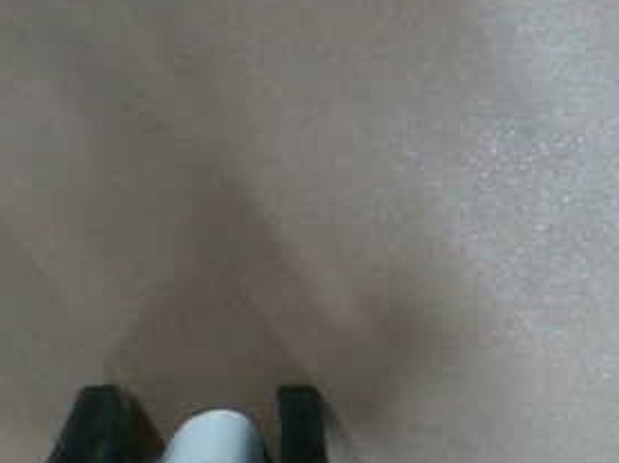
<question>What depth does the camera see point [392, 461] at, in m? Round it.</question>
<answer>about 0.16 meters</answer>
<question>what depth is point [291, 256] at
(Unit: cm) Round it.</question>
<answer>about 15 centimeters</answer>
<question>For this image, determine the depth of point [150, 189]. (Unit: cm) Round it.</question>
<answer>about 15 centimeters</answer>
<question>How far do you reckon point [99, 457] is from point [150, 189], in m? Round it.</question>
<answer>about 0.04 meters</answer>
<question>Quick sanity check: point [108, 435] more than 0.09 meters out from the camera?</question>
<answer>yep</answer>
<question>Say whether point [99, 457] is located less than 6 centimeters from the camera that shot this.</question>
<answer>nope</answer>
